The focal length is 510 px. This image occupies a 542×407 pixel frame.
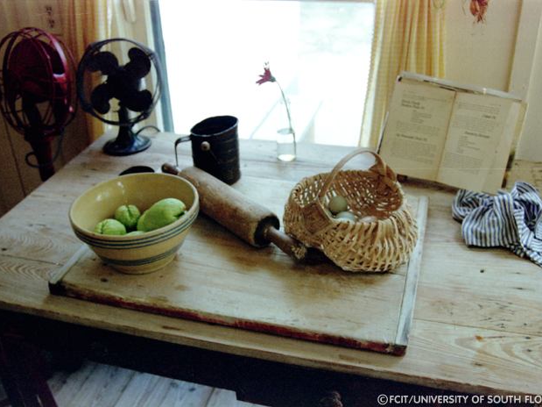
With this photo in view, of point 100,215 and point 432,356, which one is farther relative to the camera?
point 100,215

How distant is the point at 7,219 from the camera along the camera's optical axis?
1.25m

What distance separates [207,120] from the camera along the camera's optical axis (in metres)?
1.38

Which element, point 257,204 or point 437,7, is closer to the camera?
point 257,204

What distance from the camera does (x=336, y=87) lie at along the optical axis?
7.35 feet

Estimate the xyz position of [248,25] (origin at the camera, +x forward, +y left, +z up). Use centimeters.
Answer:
(203, 9, 70)

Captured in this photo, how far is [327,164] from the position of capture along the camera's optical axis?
1453 mm

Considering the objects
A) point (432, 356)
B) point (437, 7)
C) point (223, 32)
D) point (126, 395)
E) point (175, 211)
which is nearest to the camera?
point (432, 356)

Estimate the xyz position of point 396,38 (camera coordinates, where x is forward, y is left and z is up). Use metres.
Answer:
(1.40, -0.34, 0.45)

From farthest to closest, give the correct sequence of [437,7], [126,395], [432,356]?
[126,395] → [437,7] → [432,356]

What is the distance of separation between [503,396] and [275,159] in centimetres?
88

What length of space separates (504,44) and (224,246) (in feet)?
3.12

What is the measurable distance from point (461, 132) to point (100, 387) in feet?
4.60

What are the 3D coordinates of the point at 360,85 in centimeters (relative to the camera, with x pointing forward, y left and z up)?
(205, -36, 47)

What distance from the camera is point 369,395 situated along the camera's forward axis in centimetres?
90

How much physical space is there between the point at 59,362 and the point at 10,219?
0.75 meters

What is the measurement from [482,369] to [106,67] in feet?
4.04

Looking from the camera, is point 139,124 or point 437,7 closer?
point 437,7

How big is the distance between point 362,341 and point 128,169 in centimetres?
78

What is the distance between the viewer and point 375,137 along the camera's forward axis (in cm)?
156

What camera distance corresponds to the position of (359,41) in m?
1.71

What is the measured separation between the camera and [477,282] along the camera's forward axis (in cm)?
101

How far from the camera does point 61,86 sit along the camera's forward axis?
4.77 feet
